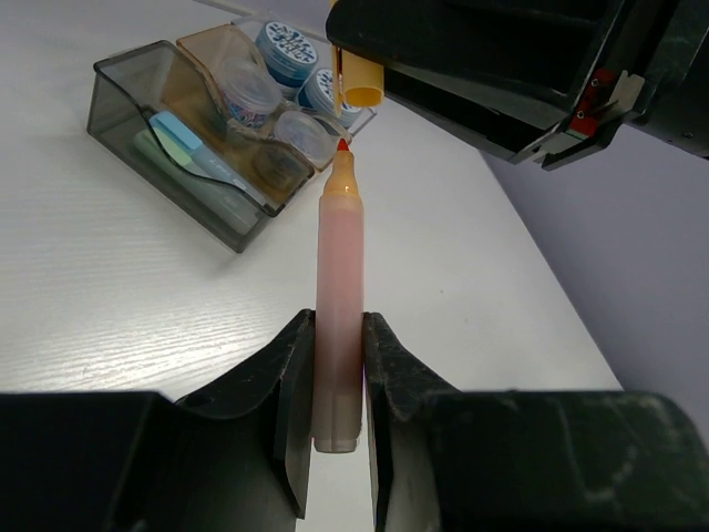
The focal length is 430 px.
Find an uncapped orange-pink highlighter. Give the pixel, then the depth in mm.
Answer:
(338, 267), 132 mm

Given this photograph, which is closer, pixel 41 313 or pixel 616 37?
pixel 616 37

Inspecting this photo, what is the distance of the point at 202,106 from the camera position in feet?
1.25

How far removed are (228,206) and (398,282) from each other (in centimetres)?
19.8

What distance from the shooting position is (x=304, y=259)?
40.5 cm

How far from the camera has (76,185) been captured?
31.0 centimetres

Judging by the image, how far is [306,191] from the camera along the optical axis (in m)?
0.46

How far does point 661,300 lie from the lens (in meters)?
0.66

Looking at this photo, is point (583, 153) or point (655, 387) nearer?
point (583, 153)

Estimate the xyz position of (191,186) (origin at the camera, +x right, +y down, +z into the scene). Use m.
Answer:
(-0.137, -0.070, 0.355)

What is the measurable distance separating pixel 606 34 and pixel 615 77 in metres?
0.01

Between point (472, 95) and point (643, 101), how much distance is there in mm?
45

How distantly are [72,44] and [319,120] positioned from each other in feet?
0.73

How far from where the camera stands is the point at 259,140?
14.73 inches

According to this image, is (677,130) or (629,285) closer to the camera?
(677,130)

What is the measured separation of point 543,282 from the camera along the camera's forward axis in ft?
2.23

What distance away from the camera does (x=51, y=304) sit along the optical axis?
10.39 inches

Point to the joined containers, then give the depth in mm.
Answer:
(134, 105), 299 mm

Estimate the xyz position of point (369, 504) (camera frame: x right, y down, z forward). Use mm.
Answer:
(1, 21, 39)
